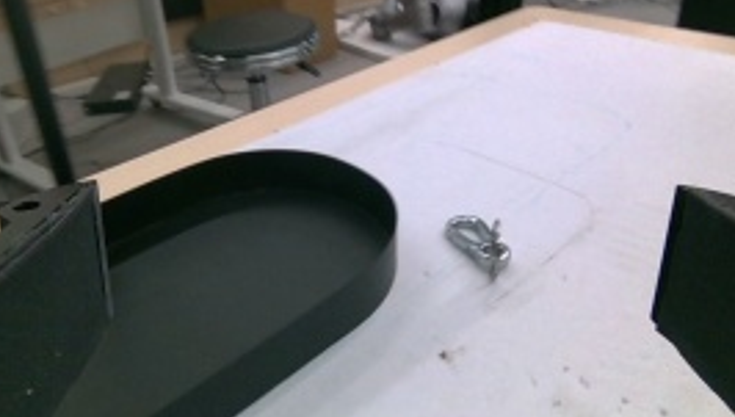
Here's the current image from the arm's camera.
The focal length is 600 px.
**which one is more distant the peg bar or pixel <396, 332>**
no peg bar in view

**quick check: pixel <244, 40> or pixel <197, 106> closer to cam?**
pixel <244, 40>

**Does the clasp appear closer to the camera than pixel <150, 89> in this picture? Yes or no?**
yes

